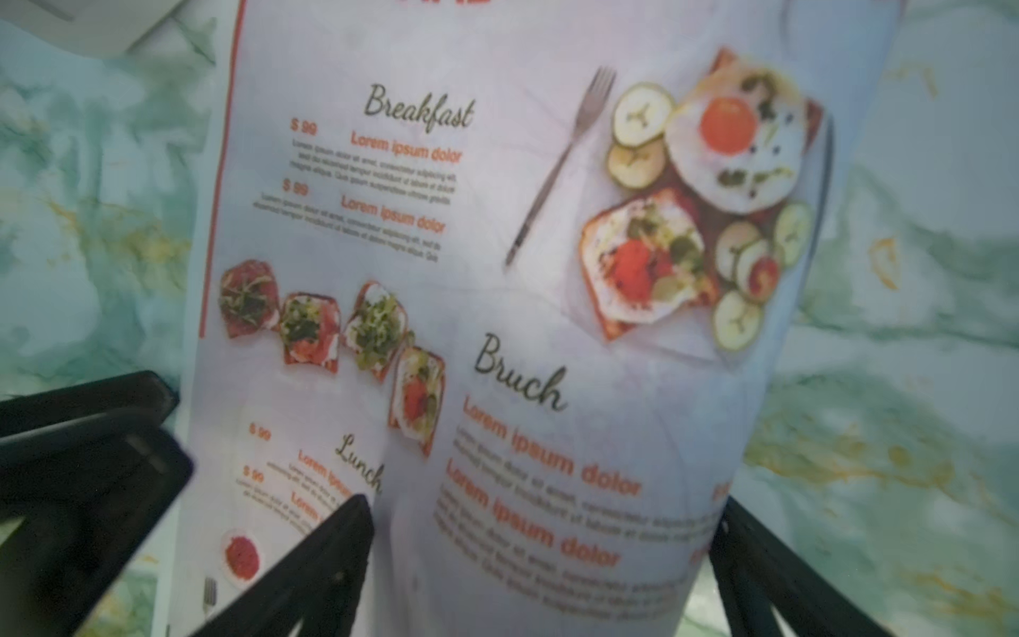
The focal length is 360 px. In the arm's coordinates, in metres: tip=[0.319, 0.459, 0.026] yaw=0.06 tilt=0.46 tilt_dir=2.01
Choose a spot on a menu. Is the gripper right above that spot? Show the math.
Menu: pixel (515, 217)
Where the gripper would land: (539, 488)
Error right in the picture ≈ -0.005 m
Error up in the picture ≈ 0.073 m
Picture right, in the arm's axes = (cos(yaw), sin(yaw)) = (cos(0.06), sin(0.06)) = (0.998, 0.060)
Picture up, in the arm's axes = (-sin(yaw), cos(yaw)) = (-0.060, 0.998)
Move = error right × picture right + error up × picture up = -0.005 × (0.998, 0.060) + 0.073 × (-0.060, 0.998) = (-0.009, 0.073) m
New position = tip + move = (0.319, 0.459) + (-0.009, 0.073) = (0.310, 0.532) m
Distance to move = √((-0.009)² + 0.073²) = 0.074 m
Lined up (within 0.02 m)? 0.074 ≥ 0.02, so no
